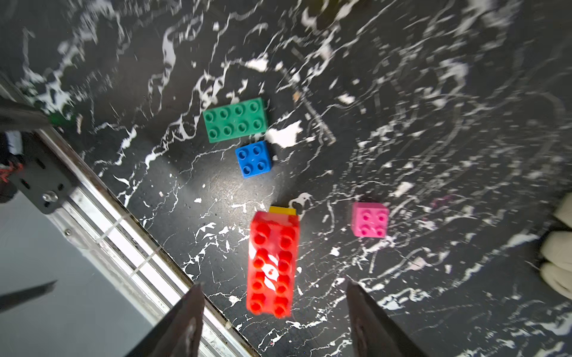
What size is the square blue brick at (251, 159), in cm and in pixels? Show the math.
Actual span ≈ 3.4 cm
Edges: (239, 163), (269, 155)
Span in pixels = sqrt((269 - 239)^2 + (163 - 155)^2) = 31 px
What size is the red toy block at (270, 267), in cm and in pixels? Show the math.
Actual span ≈ 6.6 cm
Edges: (266, 312), (276, 213)
Span in pixels = sqrt((276 - 266)^2 + (312 - 213)^2) = 100 px
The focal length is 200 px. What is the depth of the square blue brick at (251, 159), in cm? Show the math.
Distance from the camera = focal length * actual span / span in pixels = 200 * 3.4 / 31 = 21.9 cm
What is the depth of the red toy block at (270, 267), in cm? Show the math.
Distance from the camera = focal length * actual span / span in pixels = 200 * 6.6 / 100 = 13.2 cm
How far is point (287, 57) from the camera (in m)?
0.210
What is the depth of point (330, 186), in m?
0.237
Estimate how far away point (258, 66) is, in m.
0.215
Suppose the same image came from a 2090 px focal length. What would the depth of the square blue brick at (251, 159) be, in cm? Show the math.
Distance from the camera = focal length * actual span / span in pixels = 2090 * 3.4 / 31 = 229.2 cm
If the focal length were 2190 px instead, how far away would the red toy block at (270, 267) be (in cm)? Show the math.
Distance from the camera = focal length * actual span / span in pixels = 2190 * 6.6 / 100 = 144.5 cm
